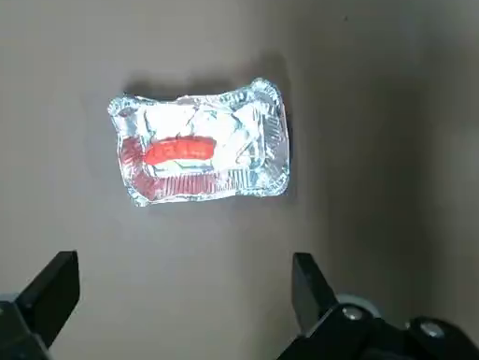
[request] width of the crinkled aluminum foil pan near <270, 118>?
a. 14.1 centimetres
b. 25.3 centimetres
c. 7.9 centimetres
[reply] a
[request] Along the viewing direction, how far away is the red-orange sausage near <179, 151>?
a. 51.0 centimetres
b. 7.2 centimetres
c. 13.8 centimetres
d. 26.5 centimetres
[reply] a
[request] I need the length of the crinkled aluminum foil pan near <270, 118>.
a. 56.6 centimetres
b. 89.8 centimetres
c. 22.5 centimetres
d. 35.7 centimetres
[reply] c
